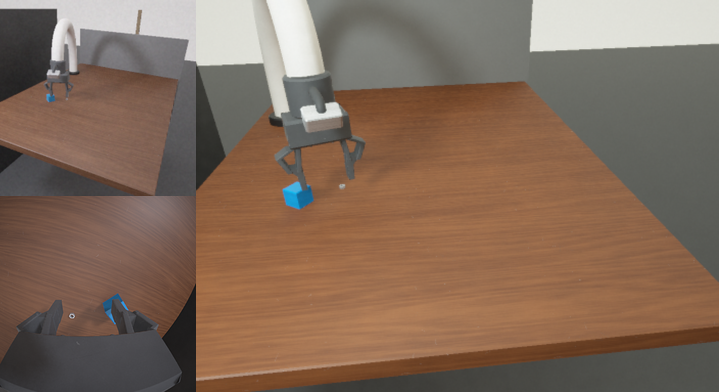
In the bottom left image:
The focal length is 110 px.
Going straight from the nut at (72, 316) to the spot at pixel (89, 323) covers 4.0 centimeters.
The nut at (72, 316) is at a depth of 19.7 centimeters.
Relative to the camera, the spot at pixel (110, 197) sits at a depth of 11.8 centimeters.
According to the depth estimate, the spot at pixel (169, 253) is 16.4 centimeters from the camera.
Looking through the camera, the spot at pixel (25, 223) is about 11.8 centimeters away.
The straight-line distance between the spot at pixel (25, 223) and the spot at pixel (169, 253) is 26.8 centimeters.
